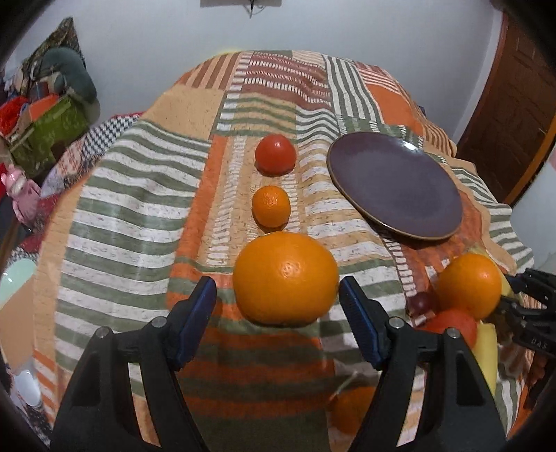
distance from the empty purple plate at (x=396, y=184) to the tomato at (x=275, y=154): 15.2 centimeters.
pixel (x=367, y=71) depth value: 45.5 centimeters.
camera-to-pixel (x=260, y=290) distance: 10.8 centimeters.
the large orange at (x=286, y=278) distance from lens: 10.5 centimeters.
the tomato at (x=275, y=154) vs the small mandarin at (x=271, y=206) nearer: The small mandarin.
